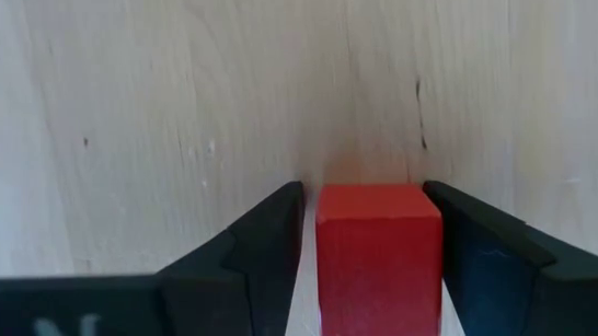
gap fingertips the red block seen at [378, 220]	3.1 centimetres
